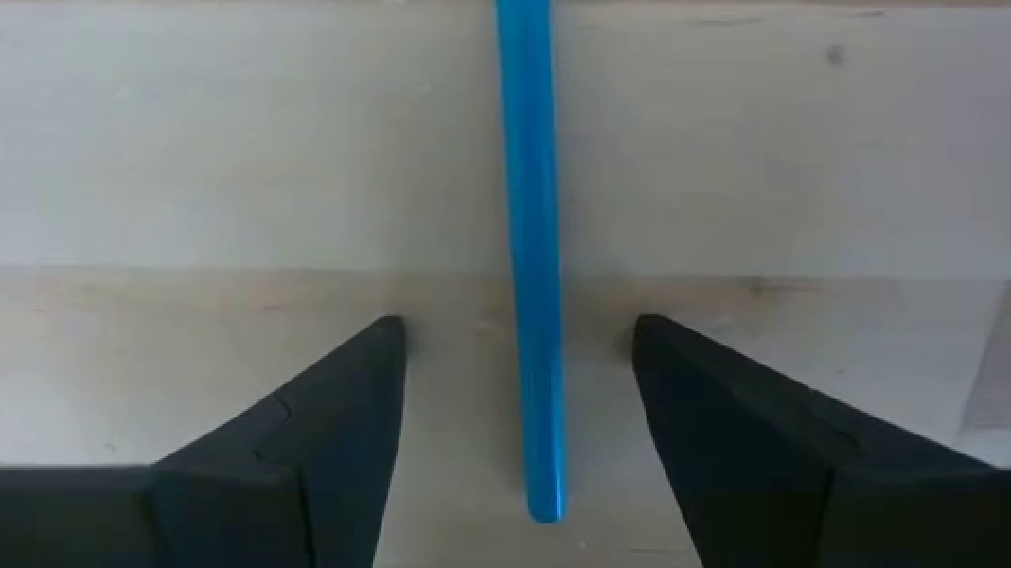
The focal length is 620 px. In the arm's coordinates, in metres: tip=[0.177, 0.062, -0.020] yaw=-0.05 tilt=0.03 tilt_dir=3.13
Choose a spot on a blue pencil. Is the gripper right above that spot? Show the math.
Blue pencil: pixel (521, 171)
Where the gripper would land: (522, 336)
Offset right in the picture ≈ -0.002 m
Offset up in the picture ≈ 0.032 m
Picture right, in the arm's axes = (cos(yaw), sin(yaw)) = (cos(-0.05), sin(-0.05)) = (0.999, -0.050)
Picture up, in the arm's axes = (-sin(yaw), cos(yaw)) = (0.050, 0.999)
Move = offset right · picture right + offset up · picture up = -0.002 · (0.999, -0.050) + 0.032 · (0.050, 0.999) = (0.000, 0.032) m
Goal = tip + move = (0.177, 0.062) + (0.000, 0.032) = (0.177, 0.094) m
Distance to move = √(0.000² + 0.032²) = 0.032 m
Lined up (within 0.02 m)? 0.032 ≥ 0.02, so no
